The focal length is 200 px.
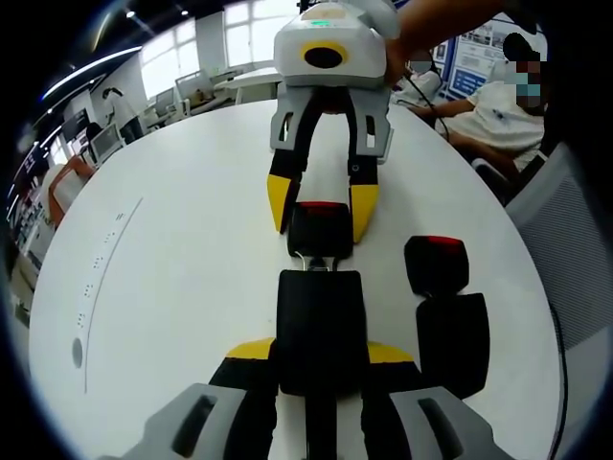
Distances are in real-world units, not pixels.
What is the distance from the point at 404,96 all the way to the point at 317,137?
158.4 cm

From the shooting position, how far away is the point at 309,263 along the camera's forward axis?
15.2 centimetres

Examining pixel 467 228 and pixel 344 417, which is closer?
pixel 344 417

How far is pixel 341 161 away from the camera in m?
0.252

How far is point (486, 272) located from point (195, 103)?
8.817 ft

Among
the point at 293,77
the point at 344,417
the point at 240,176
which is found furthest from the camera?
the point at 240,176

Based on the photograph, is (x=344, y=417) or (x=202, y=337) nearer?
(x=344, y=417)

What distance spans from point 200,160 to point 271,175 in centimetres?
20.4

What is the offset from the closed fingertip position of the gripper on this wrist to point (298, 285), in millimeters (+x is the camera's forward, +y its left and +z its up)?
(3, 14, 37)

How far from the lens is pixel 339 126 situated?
0.334 meters

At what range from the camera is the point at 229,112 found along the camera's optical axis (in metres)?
0.436

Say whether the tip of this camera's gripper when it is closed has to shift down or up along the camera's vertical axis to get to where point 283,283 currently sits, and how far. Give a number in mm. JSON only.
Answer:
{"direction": "up", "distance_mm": 37}

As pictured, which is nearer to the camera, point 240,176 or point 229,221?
point 229,221

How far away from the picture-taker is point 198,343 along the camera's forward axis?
120 mm

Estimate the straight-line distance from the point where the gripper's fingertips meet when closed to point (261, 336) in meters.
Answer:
0.042

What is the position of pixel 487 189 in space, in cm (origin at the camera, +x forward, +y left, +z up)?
(24.3, -28.9, 10.0)

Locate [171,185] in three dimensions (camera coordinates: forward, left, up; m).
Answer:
(0.234, 0.212, 0.092)

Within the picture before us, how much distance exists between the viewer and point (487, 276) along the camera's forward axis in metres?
0.152

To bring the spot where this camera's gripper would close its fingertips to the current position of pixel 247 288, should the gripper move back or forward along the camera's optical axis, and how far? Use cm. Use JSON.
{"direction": "forward", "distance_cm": 3.2}

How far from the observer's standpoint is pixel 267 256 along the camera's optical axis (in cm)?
16.5

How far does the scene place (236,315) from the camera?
0.135 meters

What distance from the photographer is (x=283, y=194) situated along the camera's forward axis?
16.2cm

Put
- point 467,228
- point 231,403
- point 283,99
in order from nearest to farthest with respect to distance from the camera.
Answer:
point 231,403, point 283,99, point 467,228

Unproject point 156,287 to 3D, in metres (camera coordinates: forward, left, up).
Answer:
(0.143, 0.148, -0.037)

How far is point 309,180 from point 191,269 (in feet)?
0.520

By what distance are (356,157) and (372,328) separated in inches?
4.97

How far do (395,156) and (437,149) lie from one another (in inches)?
4.98
